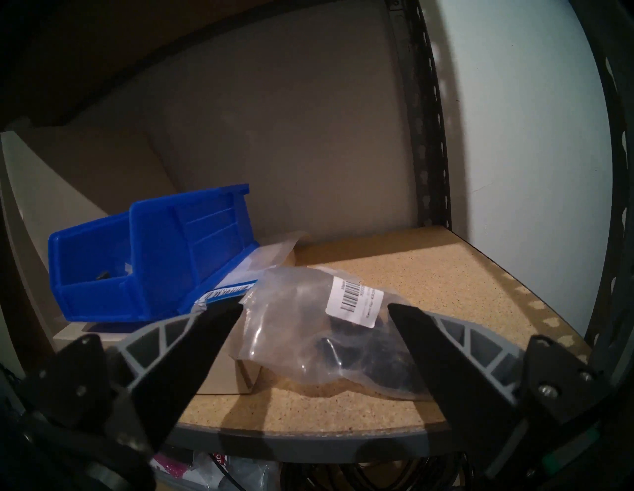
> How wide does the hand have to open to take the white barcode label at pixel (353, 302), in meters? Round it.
0.03
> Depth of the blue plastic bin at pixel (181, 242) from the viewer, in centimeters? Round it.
17
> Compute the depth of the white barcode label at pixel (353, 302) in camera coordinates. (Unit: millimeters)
130
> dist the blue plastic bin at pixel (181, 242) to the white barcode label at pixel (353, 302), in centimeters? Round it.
13
